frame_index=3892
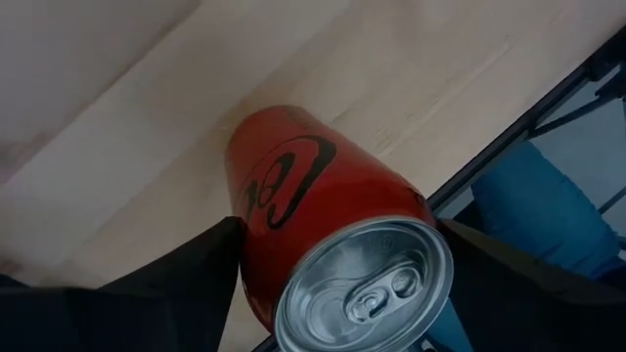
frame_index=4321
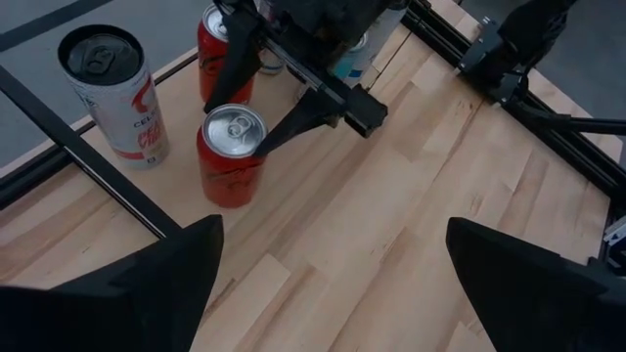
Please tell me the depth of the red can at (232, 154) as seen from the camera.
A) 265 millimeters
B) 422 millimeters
A
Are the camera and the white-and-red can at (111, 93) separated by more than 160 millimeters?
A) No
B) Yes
B
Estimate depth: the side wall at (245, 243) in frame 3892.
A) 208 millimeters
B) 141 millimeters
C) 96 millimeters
C
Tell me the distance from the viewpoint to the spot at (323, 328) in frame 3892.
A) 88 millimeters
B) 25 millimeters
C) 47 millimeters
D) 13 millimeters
A
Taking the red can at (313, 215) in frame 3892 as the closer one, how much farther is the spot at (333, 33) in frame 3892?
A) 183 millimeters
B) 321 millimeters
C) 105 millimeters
C
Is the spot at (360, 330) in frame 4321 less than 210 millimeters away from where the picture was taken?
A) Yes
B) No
B
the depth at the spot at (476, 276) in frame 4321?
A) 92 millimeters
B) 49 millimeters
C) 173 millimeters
A
